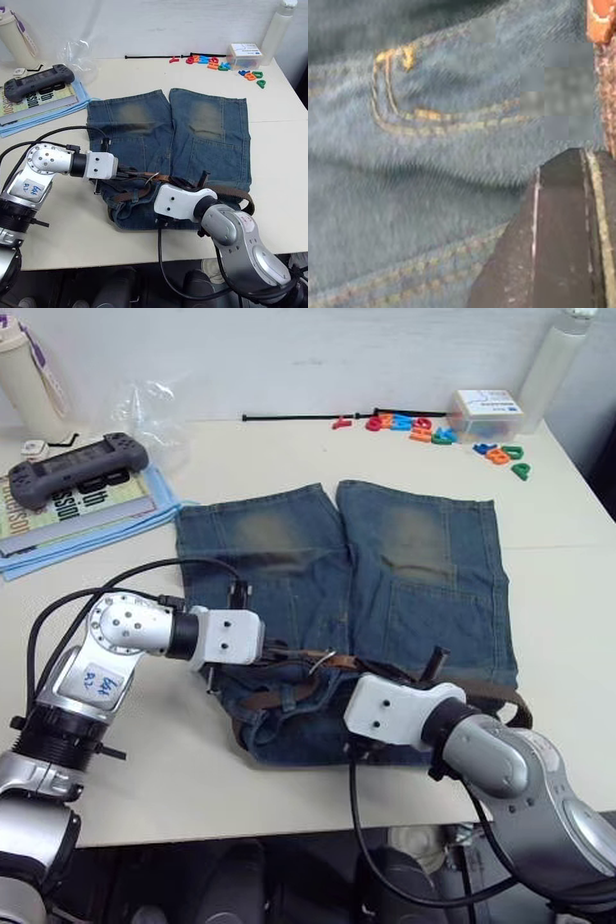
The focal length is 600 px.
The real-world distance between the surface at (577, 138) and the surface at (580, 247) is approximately 3.5 in.
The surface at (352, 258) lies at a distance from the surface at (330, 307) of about 0.6 in.
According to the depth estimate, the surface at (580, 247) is 2.6 in from the camera.
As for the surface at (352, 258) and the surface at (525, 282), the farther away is the surface at (352, 258).
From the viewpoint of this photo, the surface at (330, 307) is 7.3 in away.
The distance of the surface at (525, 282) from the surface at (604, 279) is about 0.3 in.
